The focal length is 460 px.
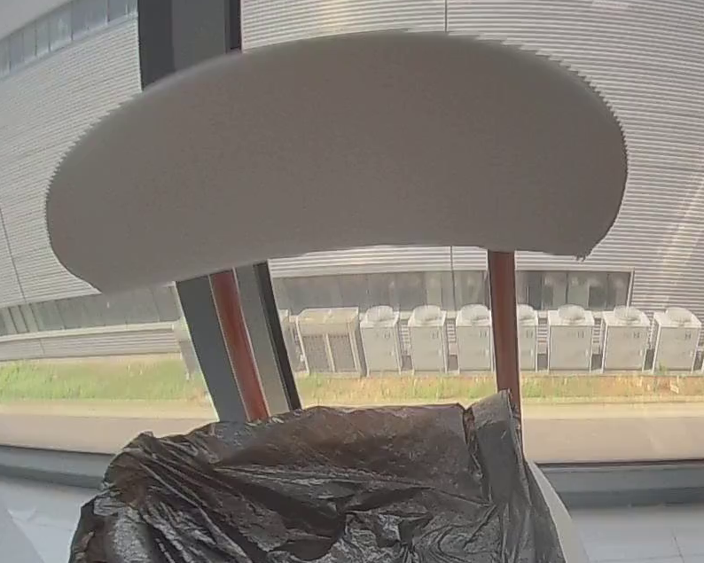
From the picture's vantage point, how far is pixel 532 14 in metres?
0.653

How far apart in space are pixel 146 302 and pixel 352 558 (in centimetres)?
79.3

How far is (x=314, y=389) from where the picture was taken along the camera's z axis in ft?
3.260

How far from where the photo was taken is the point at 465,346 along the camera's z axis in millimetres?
857

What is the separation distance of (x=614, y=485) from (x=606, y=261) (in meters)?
0.461

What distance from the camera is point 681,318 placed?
2.311 ft

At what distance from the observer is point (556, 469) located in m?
0.840

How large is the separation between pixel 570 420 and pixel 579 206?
691 millimetres

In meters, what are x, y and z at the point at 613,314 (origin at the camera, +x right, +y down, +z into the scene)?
(0.465, 0.047, 0.748)

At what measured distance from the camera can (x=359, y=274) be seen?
2.883ft

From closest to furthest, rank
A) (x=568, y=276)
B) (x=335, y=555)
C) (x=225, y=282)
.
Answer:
(x=335, y=555)
(x=225, y=282)
(x=568, y=276)

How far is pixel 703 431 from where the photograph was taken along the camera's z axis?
2.450 feet

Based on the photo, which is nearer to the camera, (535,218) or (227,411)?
(535,218)

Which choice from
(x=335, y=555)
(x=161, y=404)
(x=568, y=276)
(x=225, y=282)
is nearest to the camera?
(x=335, y=555)

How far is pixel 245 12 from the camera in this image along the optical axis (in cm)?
77.4

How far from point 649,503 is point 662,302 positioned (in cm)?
43.1

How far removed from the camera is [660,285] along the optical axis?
27.64 inches

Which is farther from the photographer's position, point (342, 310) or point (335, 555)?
point (342, 310)

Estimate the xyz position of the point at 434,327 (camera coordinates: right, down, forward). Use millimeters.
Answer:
(150, 84, 865)

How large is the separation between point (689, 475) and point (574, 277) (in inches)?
19.81

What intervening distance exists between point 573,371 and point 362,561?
0.654 m

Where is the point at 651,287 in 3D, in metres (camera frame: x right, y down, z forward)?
(0.521, -0.008, 0.710)

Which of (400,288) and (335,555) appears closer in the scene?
(335,555)
